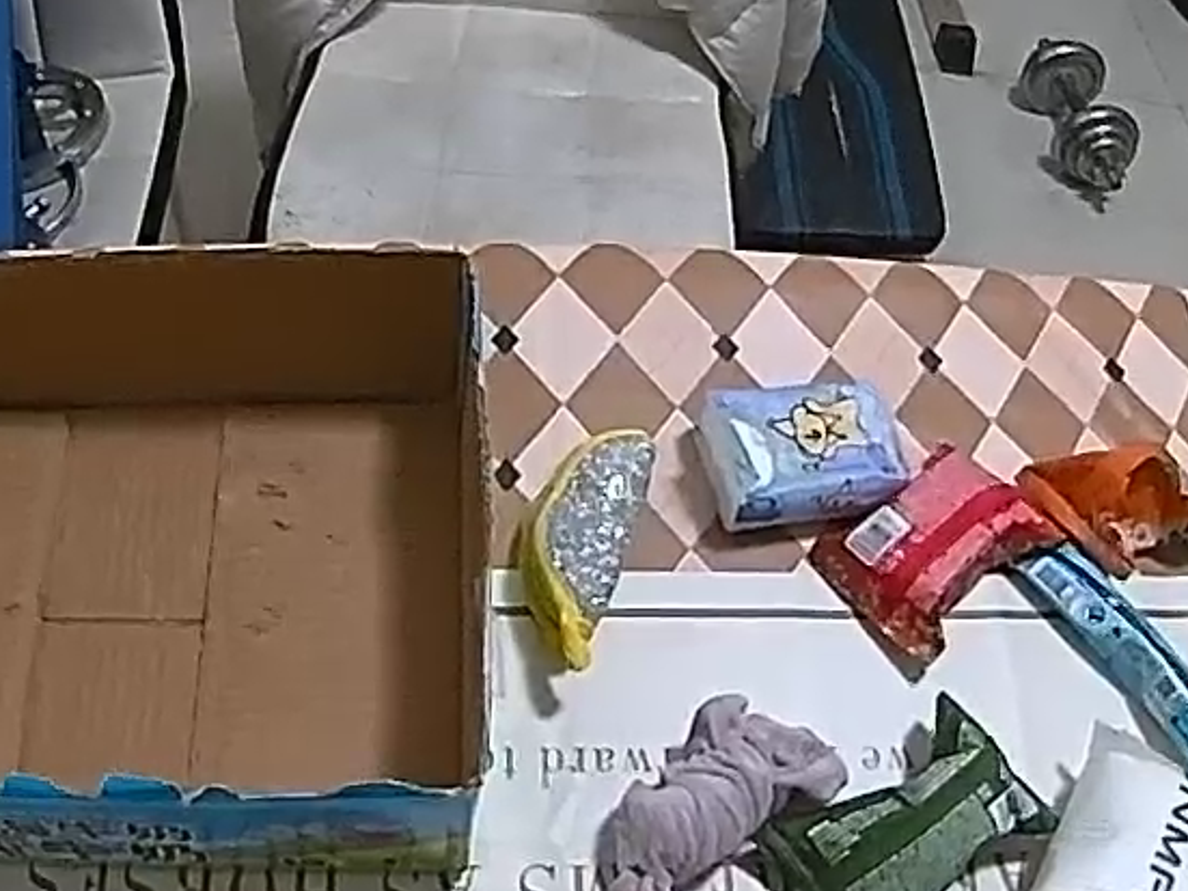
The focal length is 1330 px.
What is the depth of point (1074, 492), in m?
0.638
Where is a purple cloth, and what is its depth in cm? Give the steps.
Location: (706, 812)
Edges: (593, 884), (799, 727)
Size in pixels = √((799 − 593)² + (884 − 727)²) = 259 px
Physical size ≈ 11.1 cm
Distance from the camera = focal length × physical size ÷ size in pixels = 1330 × 11.1 ÷ 259 = 57.0 cm
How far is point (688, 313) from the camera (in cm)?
70.7
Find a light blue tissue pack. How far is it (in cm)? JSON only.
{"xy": [803, 445], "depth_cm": 64.0}
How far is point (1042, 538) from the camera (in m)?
0.629
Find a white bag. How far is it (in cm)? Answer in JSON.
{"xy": [1148, 866], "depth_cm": 51.1}
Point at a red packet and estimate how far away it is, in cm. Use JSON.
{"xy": [932, 542], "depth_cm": 61.4}
